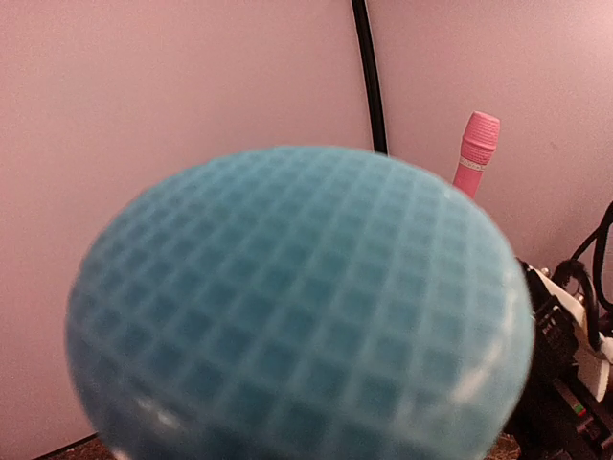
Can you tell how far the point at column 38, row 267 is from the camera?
422 millimetres
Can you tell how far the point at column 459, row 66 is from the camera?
695 millimetres
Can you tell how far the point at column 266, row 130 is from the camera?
687 millimetres
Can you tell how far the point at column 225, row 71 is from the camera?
598 millimetres
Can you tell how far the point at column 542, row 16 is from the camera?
483 millimetres
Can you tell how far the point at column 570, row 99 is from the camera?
512 millimetres
